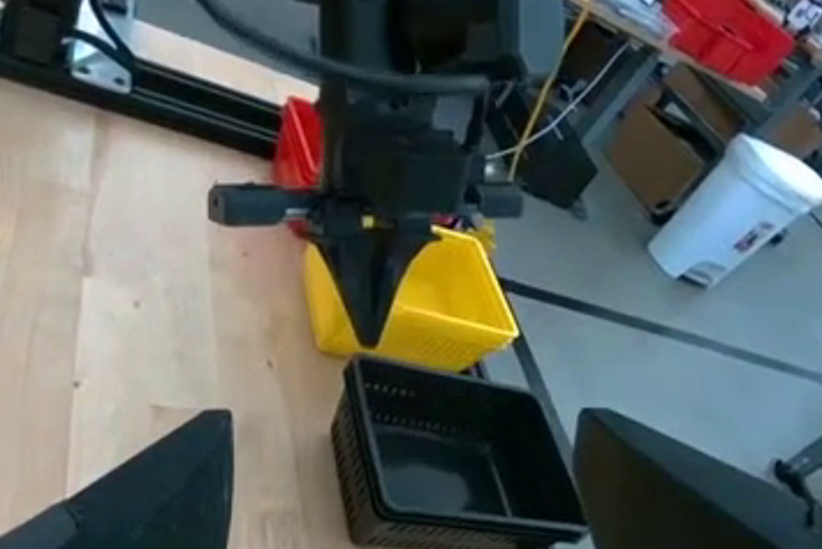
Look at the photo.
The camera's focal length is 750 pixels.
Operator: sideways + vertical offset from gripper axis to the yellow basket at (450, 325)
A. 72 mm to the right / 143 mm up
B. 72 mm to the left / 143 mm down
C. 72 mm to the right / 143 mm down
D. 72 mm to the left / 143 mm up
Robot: C. 72 mm to the right / 143 mm down
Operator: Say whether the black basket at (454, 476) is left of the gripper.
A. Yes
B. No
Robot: B. No
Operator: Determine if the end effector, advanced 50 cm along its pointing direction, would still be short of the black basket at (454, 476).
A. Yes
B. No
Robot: B. No
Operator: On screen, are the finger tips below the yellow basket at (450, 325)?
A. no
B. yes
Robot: B. yes
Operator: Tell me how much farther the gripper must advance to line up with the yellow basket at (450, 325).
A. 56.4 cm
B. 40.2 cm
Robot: B. 40.2 cm
